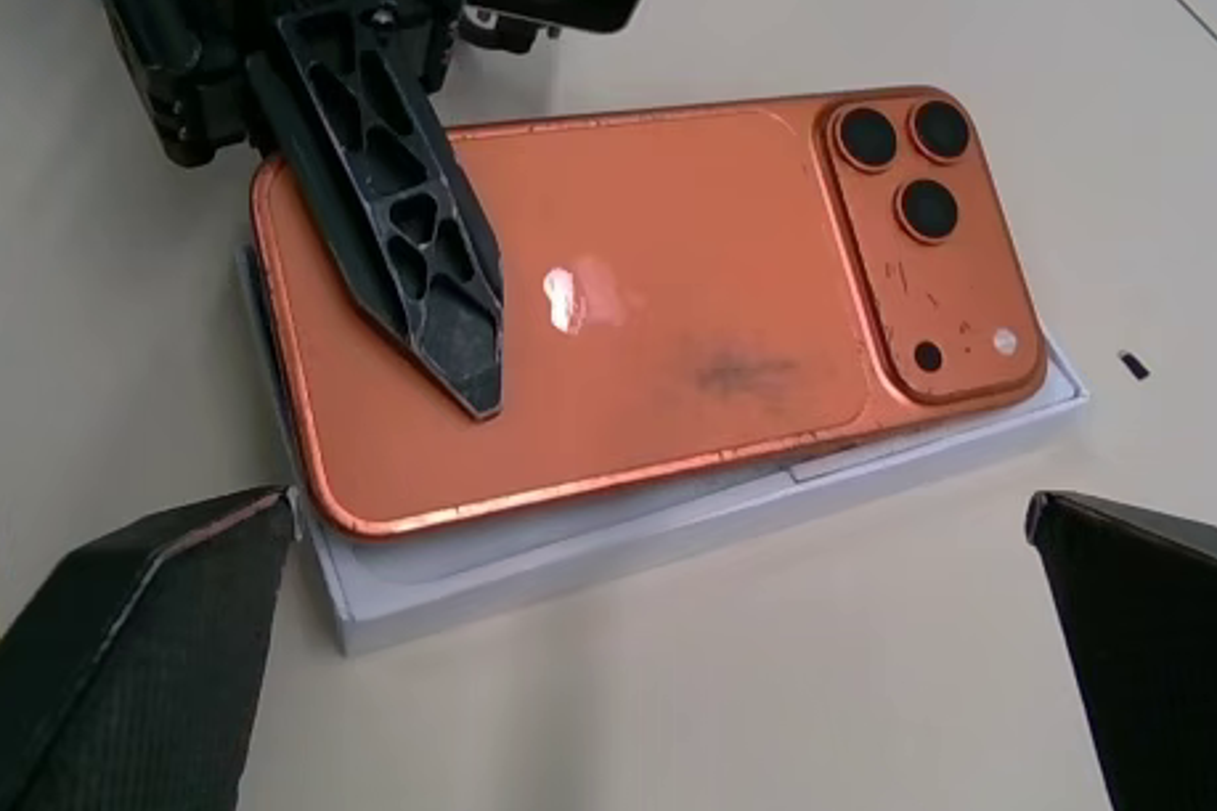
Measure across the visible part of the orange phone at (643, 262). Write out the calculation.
Actual span ≈ 8.0 cm
Edge pixels: (613, 115), (686, 470)
Span in the image = √((686 − 613)² + (470 − 115)²) = 362 px
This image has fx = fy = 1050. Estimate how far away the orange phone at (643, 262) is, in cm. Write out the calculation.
Distance = focal length × actual span / span in the image = 1050 × 8.0 / 362 = 23.2 cm
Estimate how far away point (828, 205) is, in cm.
24.3
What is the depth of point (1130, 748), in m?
0.084
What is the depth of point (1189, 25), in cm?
37.2
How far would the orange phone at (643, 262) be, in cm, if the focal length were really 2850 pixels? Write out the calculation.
Distance = focal length × actual span / span in the image = 2850 × 8.0 / 362 = 63.0 cm
